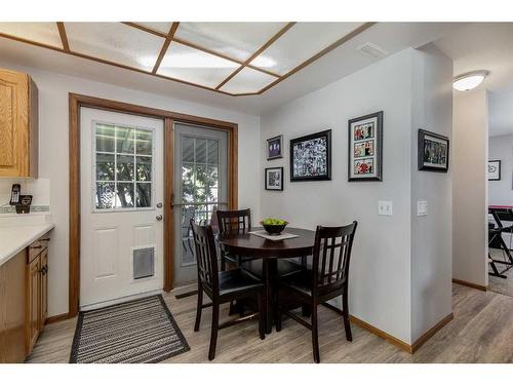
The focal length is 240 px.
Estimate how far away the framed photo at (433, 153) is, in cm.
192.5
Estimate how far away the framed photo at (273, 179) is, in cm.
316.4
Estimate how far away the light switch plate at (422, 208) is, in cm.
186.8
